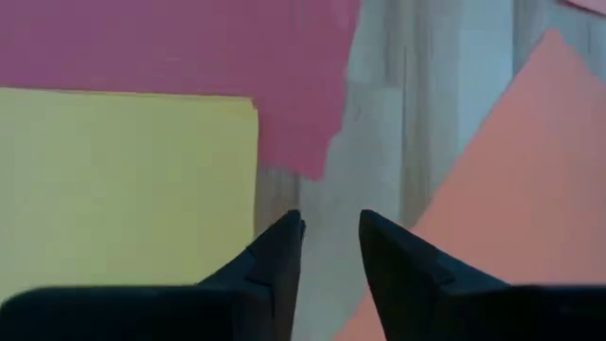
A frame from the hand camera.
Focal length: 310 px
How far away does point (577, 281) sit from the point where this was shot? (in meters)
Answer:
around 0.244m
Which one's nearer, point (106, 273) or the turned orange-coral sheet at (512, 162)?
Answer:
point (106, 273)
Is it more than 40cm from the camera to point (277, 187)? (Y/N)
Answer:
N
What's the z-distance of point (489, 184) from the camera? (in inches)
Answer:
around 9.0in
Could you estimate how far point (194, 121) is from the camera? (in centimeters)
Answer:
around 18.0cm
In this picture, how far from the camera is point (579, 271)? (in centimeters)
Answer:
around 24.5cm
